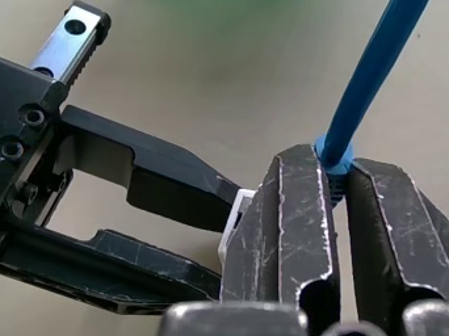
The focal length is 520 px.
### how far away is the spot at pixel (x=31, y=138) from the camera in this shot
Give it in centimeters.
13.5 cm

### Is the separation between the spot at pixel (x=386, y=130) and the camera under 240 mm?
yes

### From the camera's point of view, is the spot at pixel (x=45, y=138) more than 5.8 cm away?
yes

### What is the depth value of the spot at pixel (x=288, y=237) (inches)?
2.7 in

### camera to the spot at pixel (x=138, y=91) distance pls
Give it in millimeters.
218 mm

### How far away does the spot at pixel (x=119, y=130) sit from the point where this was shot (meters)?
0.159 m

